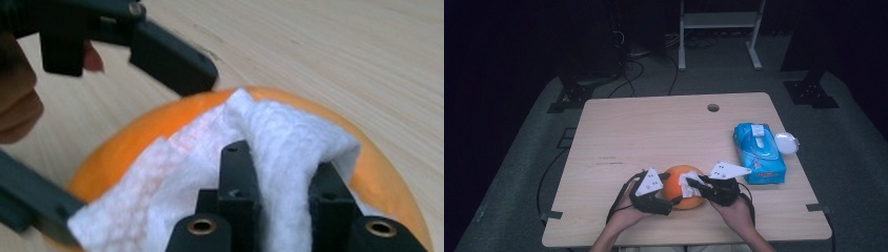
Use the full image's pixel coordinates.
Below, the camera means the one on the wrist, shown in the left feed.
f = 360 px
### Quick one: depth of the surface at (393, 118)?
about 275 mm

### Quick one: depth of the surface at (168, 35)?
about 162 mm

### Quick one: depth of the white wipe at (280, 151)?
about 87 mm

